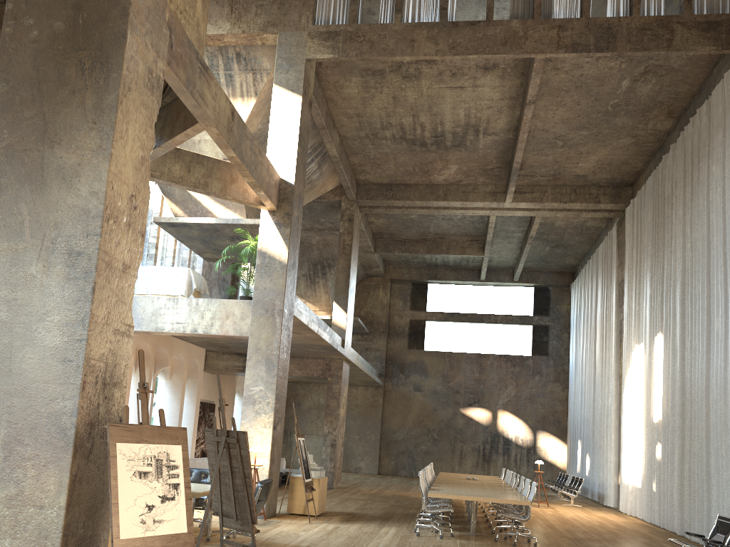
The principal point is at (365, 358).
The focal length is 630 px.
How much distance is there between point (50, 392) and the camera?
453 cm

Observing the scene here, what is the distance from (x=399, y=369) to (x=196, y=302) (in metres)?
16.6

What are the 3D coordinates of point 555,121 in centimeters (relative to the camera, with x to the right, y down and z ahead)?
(455, -565, 1494)

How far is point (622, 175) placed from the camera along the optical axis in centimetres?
1757

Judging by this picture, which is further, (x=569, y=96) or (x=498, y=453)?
(x=498, y=453)

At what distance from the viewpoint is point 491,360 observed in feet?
90.3

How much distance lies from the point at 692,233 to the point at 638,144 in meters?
4.22

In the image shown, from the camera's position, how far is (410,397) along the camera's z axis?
27810mm

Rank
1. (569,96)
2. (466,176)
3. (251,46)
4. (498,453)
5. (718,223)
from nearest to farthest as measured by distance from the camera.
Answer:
(718,223) → (251,46) → (569,96) → (466,176) → (498,453)

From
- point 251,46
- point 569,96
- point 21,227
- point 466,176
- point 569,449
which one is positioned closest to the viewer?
point 21,227

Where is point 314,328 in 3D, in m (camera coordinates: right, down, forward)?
(-1.14, -0.67, 14.16)

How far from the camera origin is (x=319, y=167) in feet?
57.6

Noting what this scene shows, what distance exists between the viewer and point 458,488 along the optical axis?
1136 centimetres

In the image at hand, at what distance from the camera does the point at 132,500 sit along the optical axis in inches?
173

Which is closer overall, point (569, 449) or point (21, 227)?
point (21, 227)

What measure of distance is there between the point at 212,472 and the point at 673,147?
509 inches

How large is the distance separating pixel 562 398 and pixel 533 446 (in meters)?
2.41

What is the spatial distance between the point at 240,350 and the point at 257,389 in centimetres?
722

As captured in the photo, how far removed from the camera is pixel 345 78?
13.8 m

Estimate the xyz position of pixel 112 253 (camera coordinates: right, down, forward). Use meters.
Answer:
(-1.93, -0.81, 4.81)

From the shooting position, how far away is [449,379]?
27.7 metres

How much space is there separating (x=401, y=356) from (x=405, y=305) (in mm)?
2324

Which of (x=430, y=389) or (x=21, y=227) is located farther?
(x=430, y=389)
